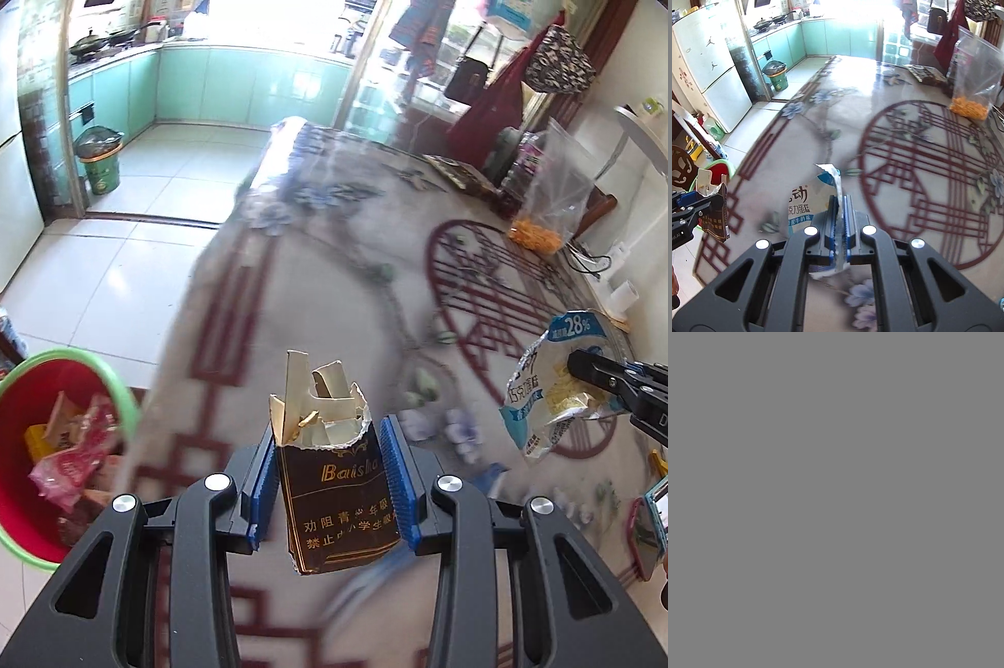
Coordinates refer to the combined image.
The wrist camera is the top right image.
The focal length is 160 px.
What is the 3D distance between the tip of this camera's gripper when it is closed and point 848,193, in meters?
0.137

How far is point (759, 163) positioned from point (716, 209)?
171 mm

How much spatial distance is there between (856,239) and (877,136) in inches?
10.90

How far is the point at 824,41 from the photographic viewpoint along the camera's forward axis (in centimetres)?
201.1

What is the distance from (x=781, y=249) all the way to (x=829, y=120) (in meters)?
0.322

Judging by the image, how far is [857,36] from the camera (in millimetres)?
1786

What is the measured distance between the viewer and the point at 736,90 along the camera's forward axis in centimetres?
131.6

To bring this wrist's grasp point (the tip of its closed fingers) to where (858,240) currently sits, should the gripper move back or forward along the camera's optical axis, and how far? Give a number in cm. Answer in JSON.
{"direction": "back", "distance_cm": 5.9}

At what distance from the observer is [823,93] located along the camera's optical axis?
16.28 inches

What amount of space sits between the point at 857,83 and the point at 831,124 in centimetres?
19.4

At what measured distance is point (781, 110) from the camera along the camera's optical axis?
1.276 ft

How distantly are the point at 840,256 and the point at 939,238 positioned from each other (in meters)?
0.210

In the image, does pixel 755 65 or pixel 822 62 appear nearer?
pixel 755 65

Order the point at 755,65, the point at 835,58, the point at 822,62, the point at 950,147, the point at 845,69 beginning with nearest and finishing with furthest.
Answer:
the point at 950,147 → the point at 845,69 → the point at 835,58 → the point at 755,65 → the point at 822,62

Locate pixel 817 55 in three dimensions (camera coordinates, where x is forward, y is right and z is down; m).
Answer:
(2.292, -0.383, -1.963)

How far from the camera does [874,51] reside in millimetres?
1944

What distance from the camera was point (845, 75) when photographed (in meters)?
0.463

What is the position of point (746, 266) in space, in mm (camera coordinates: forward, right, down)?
(50, -40, 45)

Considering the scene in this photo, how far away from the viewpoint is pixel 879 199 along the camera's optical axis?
25.3cm

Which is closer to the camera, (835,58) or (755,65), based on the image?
(835,58)

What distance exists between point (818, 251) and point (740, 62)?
2015 mm

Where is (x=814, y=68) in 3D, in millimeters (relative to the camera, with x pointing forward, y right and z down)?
(2046, -375, -1485)

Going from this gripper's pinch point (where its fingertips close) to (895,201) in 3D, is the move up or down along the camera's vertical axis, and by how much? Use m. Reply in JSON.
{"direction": "down", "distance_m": 0.029}

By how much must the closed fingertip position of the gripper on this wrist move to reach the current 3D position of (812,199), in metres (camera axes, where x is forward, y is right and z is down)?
(0.011, -0.027, -0.001)

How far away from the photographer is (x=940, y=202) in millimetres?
237

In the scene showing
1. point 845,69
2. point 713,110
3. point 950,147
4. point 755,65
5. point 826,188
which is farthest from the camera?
point 755,65

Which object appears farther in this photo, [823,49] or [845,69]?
[823,49]
